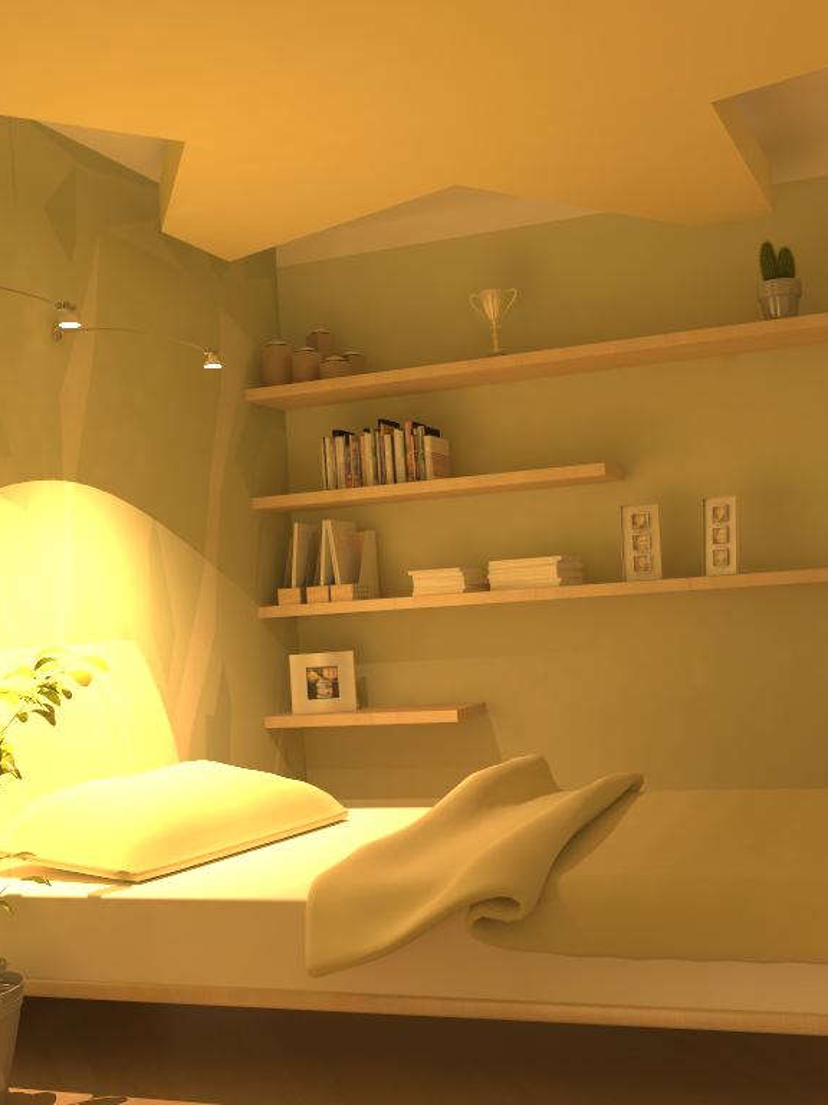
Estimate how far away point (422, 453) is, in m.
4.585
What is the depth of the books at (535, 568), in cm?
445.5
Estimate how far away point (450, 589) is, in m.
4.564
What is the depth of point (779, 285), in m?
4.101
